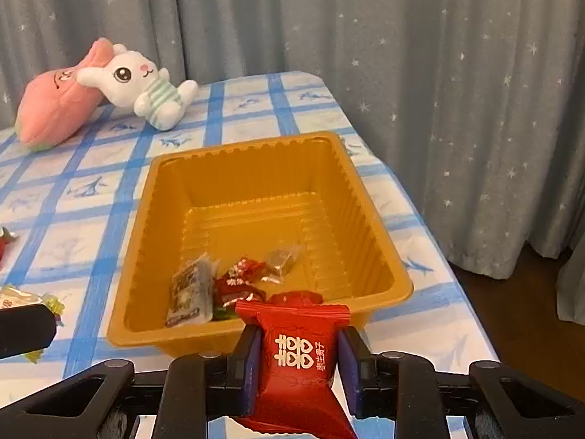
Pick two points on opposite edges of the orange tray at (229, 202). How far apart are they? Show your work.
True size ≈ 21.2 cm
Opposite edges: (123, 264), (382, 223)
Apparent size = √((382 − 123)² + (264 − 223)²) = 262 px
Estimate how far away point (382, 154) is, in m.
1.05
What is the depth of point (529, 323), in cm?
120.9
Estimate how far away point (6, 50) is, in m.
0.74
